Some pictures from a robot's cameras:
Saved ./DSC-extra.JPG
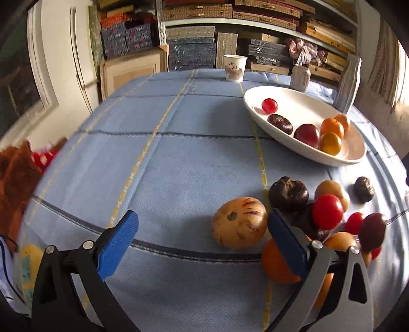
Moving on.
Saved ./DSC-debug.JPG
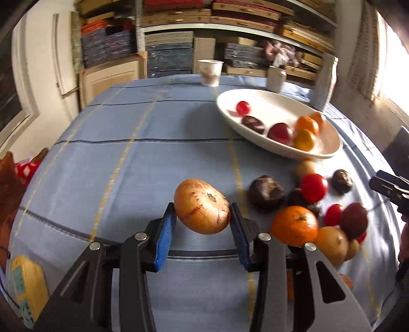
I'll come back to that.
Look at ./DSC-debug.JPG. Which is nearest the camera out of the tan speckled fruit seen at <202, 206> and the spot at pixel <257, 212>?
Closer: the tan speckled fruit seen at <202, 206>
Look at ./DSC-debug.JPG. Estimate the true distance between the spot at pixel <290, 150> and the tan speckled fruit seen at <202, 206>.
roughly 138 millimeters
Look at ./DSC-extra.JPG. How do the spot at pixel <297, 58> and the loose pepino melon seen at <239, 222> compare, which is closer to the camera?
The nearer one is the loose pepino melon seen at <239, 222>.
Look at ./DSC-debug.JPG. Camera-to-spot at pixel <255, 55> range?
About 1039 millimeters from the camera.
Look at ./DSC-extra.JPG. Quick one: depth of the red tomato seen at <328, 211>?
92 millimeters or so.
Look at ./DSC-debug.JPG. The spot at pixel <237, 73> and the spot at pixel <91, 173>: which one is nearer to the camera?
The spot at pixel <91, 173> is closest.
